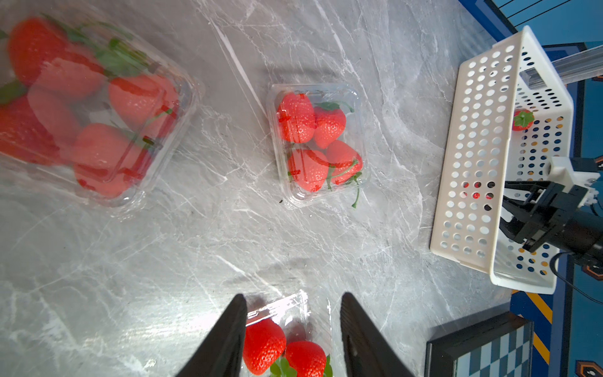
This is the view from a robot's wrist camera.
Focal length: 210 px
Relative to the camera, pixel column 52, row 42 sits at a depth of 4.5 inches.
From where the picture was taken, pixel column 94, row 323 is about 6.1 inches away.
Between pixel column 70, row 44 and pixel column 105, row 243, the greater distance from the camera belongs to pixel column 105, row 243.
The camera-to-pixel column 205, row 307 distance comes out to 7.5 inches.
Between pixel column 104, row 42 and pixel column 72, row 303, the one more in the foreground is pixel column 104, row 42.
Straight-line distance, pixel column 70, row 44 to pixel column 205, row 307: 7.7 inches.
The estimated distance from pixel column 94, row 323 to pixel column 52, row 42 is 6.9 inches.
